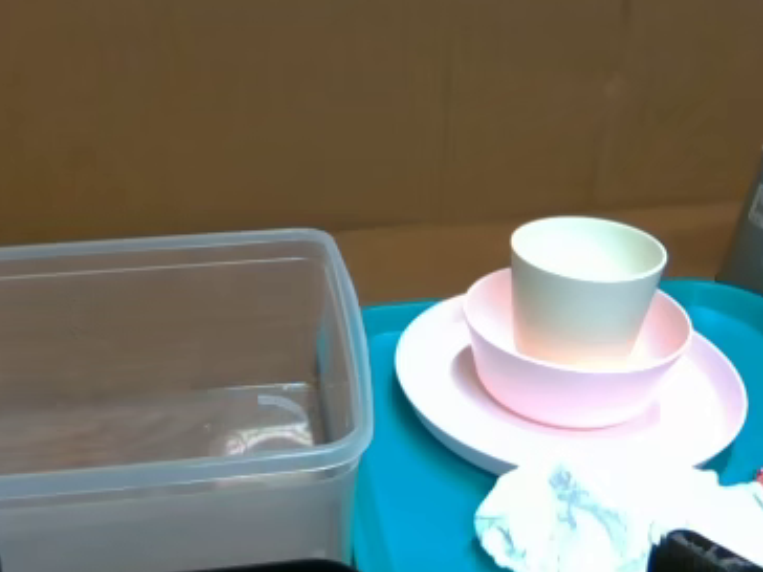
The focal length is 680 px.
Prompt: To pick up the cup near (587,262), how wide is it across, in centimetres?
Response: About 6.6cm

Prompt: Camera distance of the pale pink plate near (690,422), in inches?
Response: About 13.6in

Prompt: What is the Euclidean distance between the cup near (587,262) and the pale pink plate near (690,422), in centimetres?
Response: About 9.6cm

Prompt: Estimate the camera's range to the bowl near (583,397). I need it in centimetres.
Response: About 33.9cm

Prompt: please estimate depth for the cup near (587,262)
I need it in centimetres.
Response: About 35.8cm

